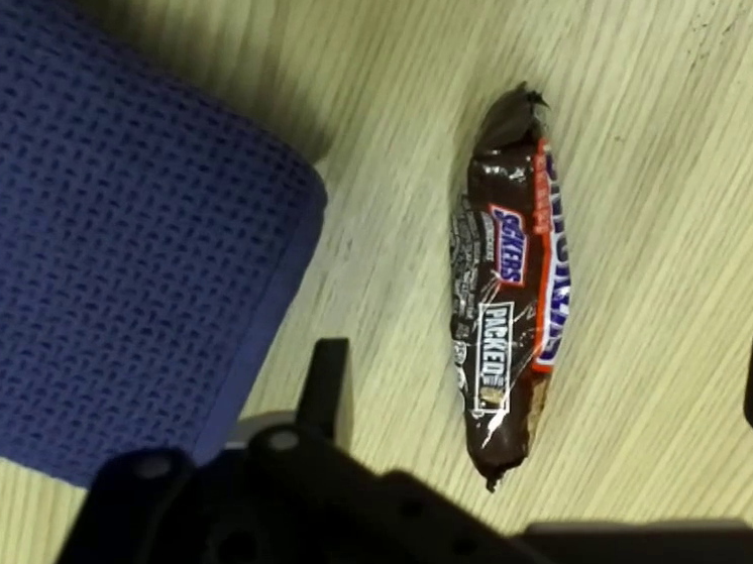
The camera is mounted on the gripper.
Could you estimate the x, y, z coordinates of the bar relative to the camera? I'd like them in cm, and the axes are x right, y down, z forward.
(2.8, 0.3, 21.5)
